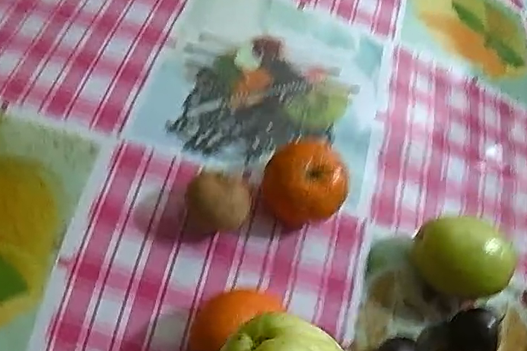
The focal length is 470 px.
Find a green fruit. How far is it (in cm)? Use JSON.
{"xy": [458, 253], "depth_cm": 19.7}
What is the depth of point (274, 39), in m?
0.241
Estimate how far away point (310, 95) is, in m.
0.237
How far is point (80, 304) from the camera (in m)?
0.177
